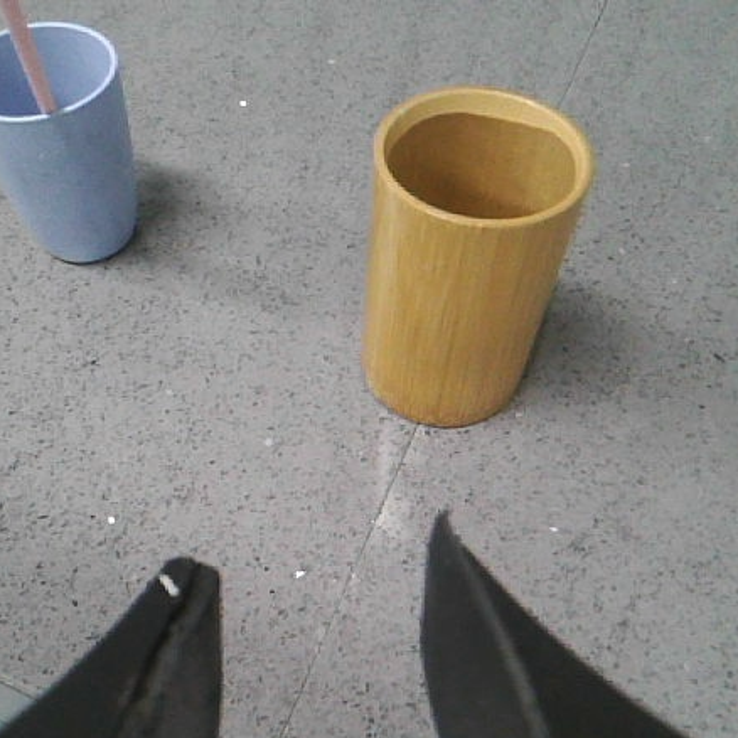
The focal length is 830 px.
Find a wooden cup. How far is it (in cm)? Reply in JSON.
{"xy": [484, 169], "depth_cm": 35.7}
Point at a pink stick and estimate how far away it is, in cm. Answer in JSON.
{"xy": [46, 100], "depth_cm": 37.4}
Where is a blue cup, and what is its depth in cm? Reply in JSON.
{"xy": [61, 164], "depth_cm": 39.4}
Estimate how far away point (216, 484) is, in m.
0.383
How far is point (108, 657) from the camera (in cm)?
8.5
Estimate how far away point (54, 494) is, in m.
0.382
